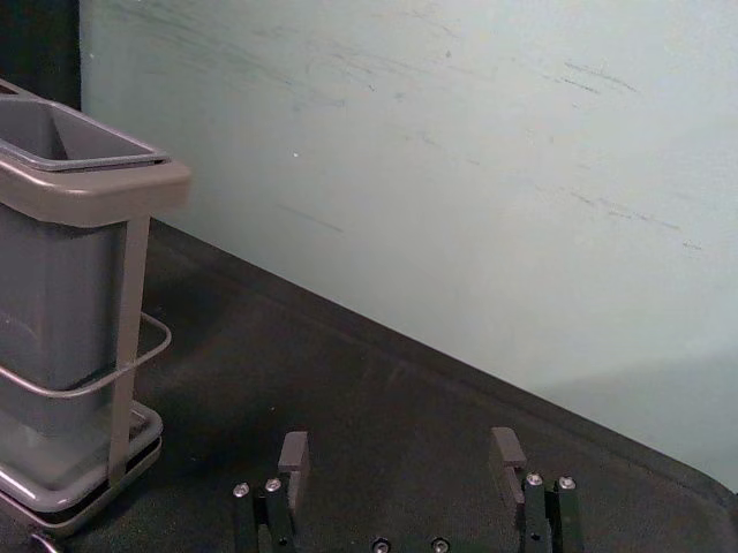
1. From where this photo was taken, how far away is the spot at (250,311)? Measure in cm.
39.9 centimeters
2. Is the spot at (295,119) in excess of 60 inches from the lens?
no
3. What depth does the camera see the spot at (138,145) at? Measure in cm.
17.2 centimeters
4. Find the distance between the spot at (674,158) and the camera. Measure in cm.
56.4 centimeters
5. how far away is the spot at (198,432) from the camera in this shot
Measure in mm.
284 millimeters
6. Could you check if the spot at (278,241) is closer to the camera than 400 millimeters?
no
